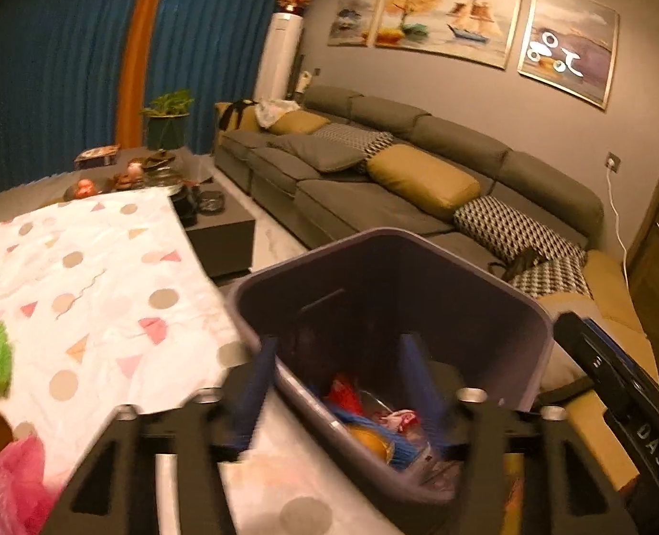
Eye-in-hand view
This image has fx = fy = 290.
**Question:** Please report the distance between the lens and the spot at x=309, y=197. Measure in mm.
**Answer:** About 1390mm

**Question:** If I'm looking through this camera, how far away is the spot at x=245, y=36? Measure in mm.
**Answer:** About 2308mm

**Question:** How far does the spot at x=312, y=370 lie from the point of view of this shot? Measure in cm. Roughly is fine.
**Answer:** About 34cm

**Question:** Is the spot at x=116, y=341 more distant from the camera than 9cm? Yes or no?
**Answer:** Yes

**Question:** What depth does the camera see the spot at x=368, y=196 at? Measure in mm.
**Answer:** About 1409mm

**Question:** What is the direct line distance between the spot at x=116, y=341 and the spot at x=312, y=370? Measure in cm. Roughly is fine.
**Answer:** About 23cm

